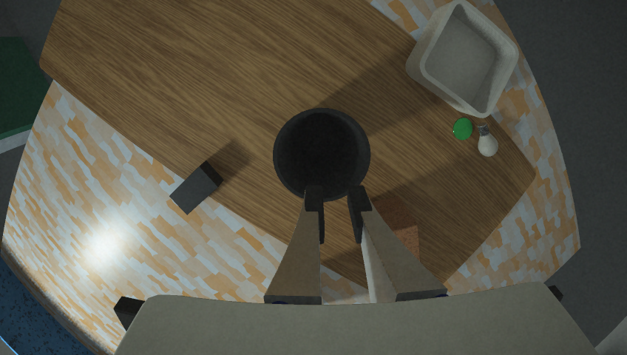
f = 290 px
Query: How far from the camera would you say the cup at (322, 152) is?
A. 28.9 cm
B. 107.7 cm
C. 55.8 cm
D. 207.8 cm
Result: A. 28.9 cm
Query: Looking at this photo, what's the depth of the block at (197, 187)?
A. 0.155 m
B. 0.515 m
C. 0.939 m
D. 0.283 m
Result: D. 0.283 m
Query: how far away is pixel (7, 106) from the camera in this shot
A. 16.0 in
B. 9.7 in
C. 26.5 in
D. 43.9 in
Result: C. 26.5 in
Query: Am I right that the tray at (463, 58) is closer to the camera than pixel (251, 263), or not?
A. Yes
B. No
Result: A. Yes
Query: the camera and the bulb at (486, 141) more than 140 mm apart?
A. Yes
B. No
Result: A. Yes
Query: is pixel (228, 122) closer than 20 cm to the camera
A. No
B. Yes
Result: A. No
